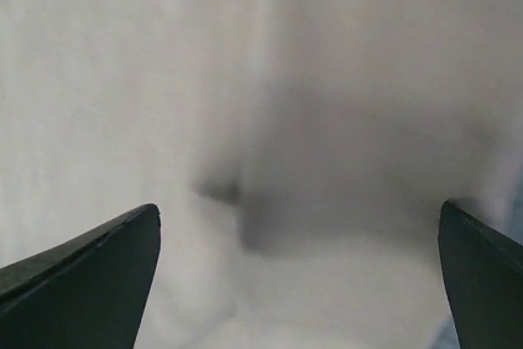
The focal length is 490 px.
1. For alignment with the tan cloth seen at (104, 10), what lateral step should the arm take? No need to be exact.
6 cm left.
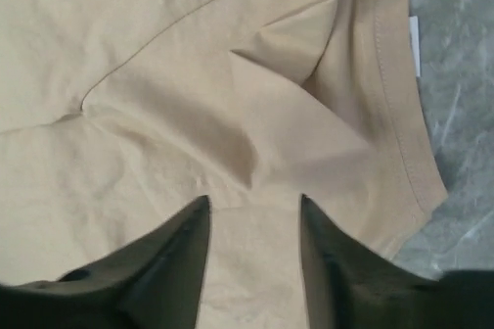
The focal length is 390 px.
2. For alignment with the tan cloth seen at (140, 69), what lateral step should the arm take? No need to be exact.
8 cm left.
